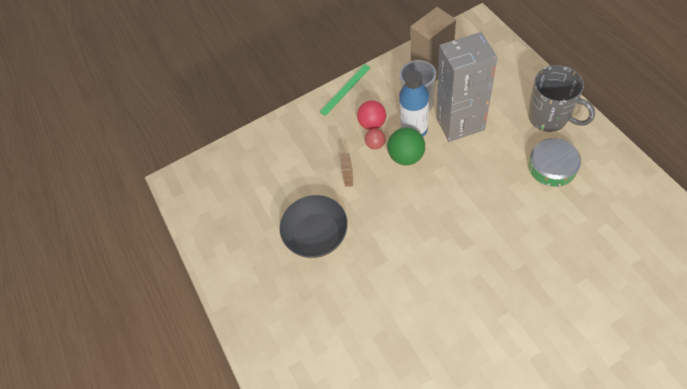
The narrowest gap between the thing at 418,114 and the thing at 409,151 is 0.2 inches.
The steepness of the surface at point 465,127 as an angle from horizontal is 90°.
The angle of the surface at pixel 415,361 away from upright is 90°.
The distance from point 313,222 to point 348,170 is 4.5 inches.
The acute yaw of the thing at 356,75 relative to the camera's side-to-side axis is 51°.
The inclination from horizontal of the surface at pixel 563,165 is 0°.
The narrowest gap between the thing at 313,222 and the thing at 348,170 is 1.9 inches.
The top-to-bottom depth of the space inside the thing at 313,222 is 1.4 inches.
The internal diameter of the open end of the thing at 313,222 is 4.6 inches.
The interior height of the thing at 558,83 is 3.7 inches.
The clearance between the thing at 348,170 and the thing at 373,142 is 2.0 inches.
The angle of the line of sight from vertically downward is 30°.
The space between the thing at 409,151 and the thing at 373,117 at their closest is 1.6 inches.
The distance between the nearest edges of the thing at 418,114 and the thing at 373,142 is 1.4 inches.
